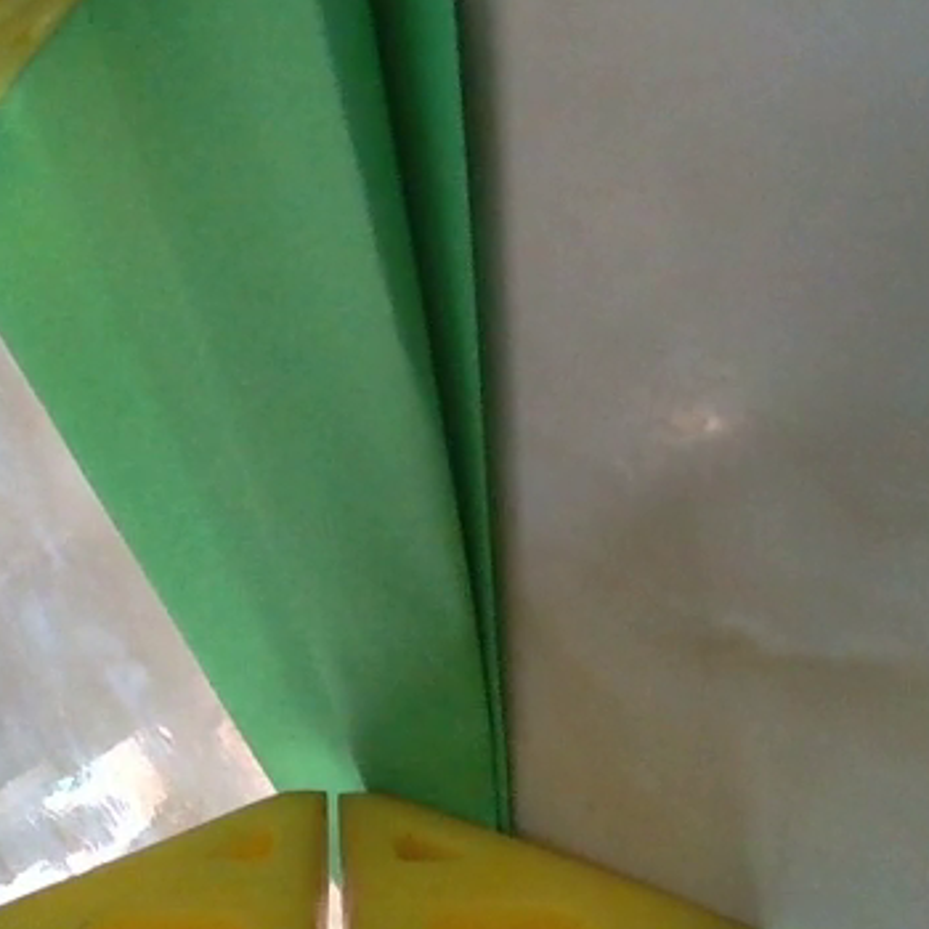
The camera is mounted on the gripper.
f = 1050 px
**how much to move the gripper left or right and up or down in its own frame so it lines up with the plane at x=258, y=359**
Left 7 mm, up 44 mm

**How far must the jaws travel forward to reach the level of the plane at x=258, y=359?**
7 mm

